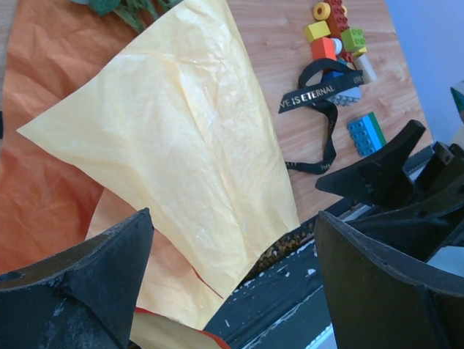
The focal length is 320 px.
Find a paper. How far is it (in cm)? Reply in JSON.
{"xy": [162, 128], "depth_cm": 29.9}
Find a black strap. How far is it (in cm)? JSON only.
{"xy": [348, 81], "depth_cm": 50.3}
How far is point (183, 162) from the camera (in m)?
0.304
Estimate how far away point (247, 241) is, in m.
0.358
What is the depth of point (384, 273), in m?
0.081
